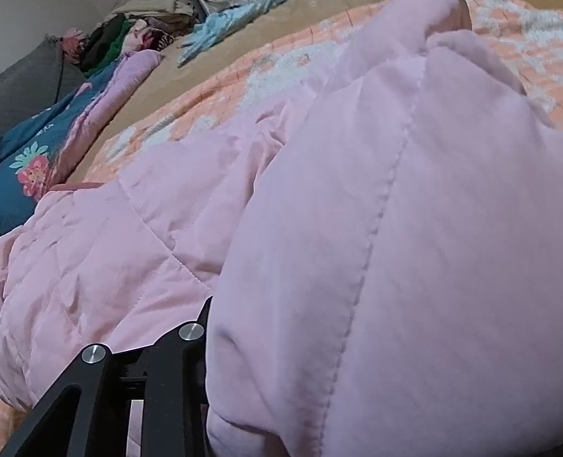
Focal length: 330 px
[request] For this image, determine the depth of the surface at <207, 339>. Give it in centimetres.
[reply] 7.7 centimetres.
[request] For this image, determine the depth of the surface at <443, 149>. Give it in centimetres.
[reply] 5.7 centimetres.
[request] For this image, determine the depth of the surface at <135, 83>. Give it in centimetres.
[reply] 121.7 centimetres.
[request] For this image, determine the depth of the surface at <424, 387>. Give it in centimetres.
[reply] 4.6 centimetres.
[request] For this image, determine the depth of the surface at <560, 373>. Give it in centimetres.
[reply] 3.5 centimetres.
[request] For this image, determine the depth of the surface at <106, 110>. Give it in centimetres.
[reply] 103.9 centimetres.
